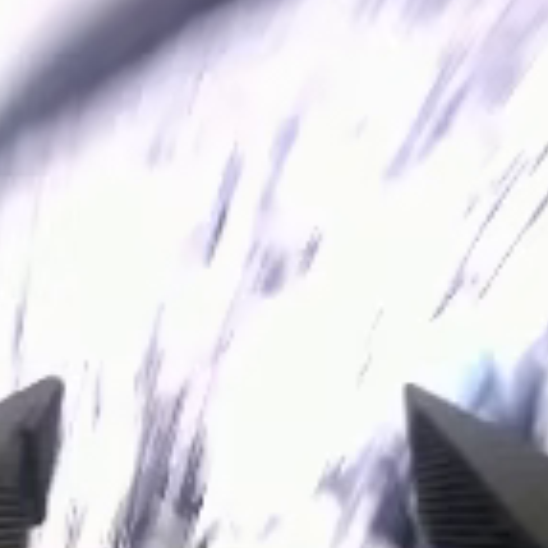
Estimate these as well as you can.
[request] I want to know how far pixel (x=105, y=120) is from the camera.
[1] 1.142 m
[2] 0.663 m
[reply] 2
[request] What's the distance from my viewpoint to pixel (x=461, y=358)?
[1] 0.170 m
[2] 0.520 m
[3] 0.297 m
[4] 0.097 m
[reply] 2
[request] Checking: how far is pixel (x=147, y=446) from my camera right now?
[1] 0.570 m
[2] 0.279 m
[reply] 1
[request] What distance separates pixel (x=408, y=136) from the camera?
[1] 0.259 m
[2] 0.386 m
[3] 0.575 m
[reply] 3
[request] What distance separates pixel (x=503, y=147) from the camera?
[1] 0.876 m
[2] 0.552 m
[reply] 2
